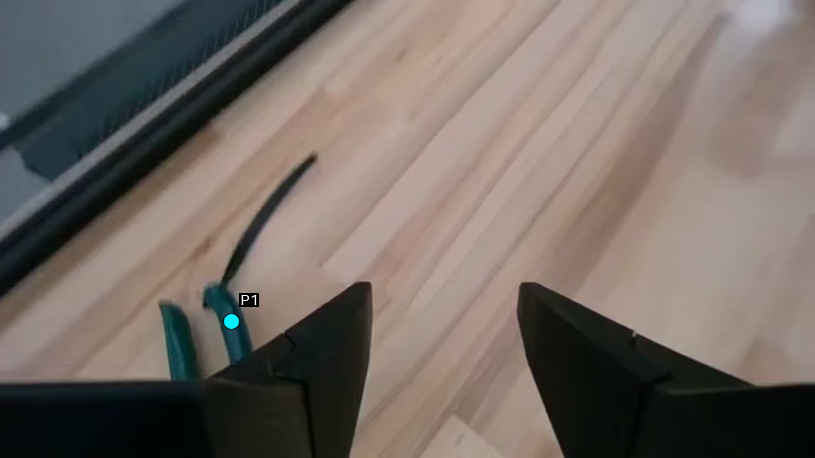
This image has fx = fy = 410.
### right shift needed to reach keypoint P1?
No

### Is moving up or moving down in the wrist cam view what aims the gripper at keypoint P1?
Go down to aim at keypoint P1.

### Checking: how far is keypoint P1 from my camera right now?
It's 23.4 centimetres away.

